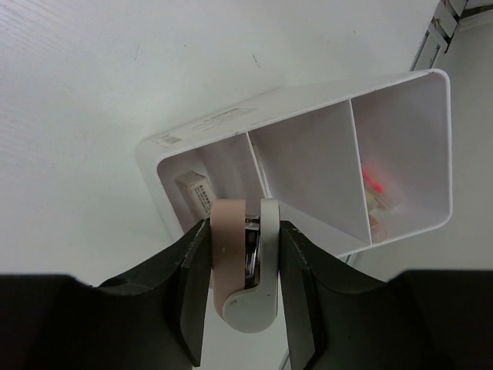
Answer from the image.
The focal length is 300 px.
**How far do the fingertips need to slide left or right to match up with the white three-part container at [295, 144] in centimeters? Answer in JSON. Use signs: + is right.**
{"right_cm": 4}

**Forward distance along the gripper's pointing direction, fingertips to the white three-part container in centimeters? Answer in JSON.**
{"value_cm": 8}

